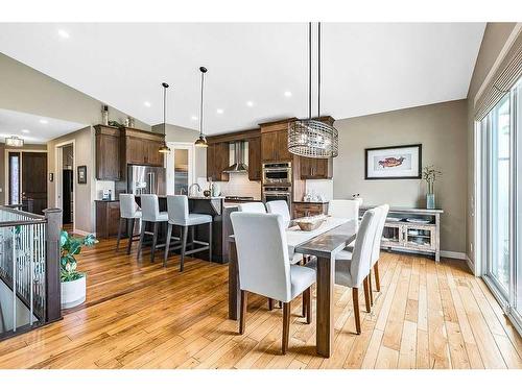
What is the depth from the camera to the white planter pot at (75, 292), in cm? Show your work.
Opposite edges: (84, 275), (62, 309)
Real size parallel to the image plane ≈ 38.0 cm
Size in the image = √((84 − 62)² + (309 − 275)²) = 40 px
Focal length ≈ 260 px
Depth = focal length × real size ÷ size in the image = 260 × 38.0 ÷ 40 = 247.0 cm
